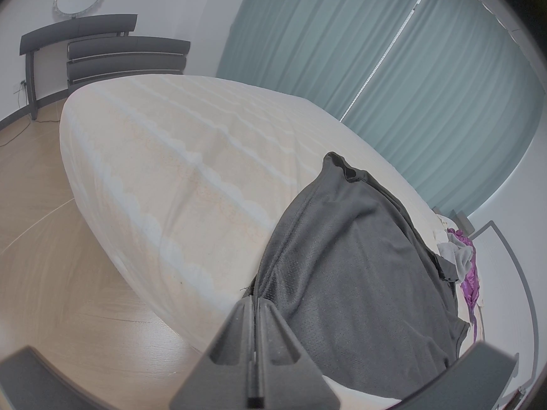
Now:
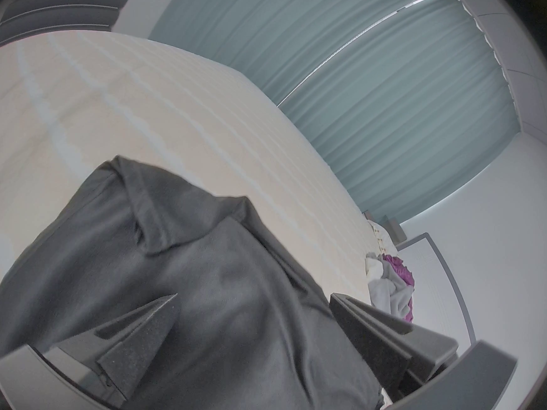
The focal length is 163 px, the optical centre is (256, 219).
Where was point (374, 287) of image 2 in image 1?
[442, 246]
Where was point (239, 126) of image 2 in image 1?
[340, 143]
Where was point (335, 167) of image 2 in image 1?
[400, 169]
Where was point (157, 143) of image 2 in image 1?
[327, 150]
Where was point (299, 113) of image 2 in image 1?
[360, 124]
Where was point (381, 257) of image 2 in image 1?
[446, 231]
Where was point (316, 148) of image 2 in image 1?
[379, 154]
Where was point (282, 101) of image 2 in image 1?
[344, 115]
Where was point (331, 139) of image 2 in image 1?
[391, 144]
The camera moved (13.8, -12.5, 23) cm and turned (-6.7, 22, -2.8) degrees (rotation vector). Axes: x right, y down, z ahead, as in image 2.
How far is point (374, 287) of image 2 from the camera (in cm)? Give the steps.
Match in image 1: (442, 246)
Lens distortion: too large to triangulate
Estimated depth ≈ 37.5 cm
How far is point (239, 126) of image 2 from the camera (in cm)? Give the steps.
Match in image 1: (340, 143)
Lens distortion: too large to triangulate
Estimated depth ≈ 30.0 cm
